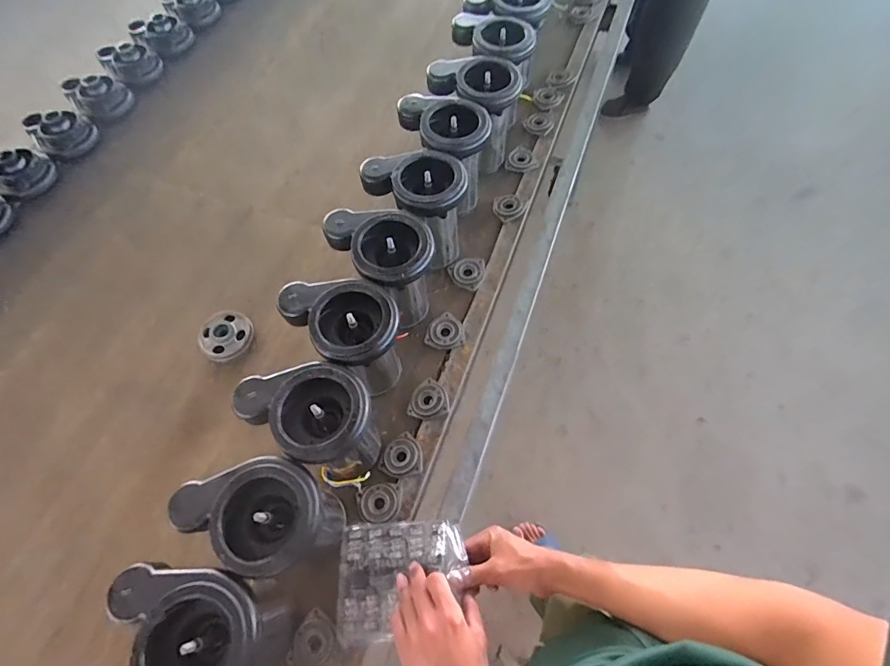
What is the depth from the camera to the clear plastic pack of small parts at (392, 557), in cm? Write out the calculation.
Opposite edges: (339, 566), (468, 566)
Physical span parallel to the image plane ≈ 16.8 cm
Apparent span = 468 − 339 = 129 px
Focal length ≈ 450 px
Distance = focal length × physical span ÷ apparent span = 450 × 16.8 ÷ 129 = 58.6 cm
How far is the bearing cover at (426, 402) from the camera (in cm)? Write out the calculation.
Opposite edges: (408, 405), (450, 405)
Physical span parallel to the image plane ≈ 6.8 cm
Apparent span = 450 − 408 = 42 px
Distance = focal length × physical span ÷ apparent span = 450 × 6.8 ÷ 42 = 72.9 cm
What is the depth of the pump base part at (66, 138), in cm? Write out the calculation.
Opposite edges: (25, 131), (99, 131)
Physical span parallel to the image plane ≈ 16.8 cm
Apparent span = 99 − 25 = 74 px
Distance = focal length × physical span ÷ apparent span = 450 × 16.8 ÷ 74 = 102.2 cm
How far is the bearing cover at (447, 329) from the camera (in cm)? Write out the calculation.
Opposite edges: (424, 337), (465, 337)
Physical span parallel to the image plane ≈ 7.0 cm
Apparent span = 465 − 424 = 41 px
Distance = focal length × physical span ÷ apparent span = 450 × 7.0 ÷ 41 = 76.8 cm
